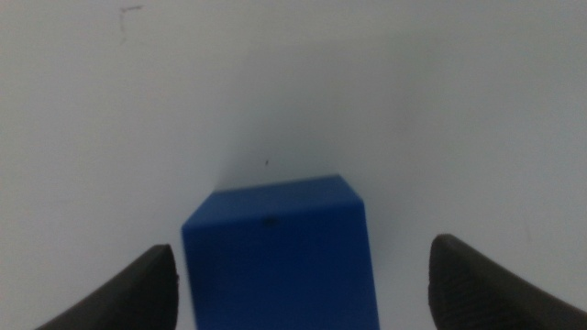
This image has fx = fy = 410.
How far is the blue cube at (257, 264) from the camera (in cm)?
12.9
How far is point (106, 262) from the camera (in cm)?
17.6
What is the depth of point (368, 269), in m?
0.13
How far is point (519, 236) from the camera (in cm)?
17.5
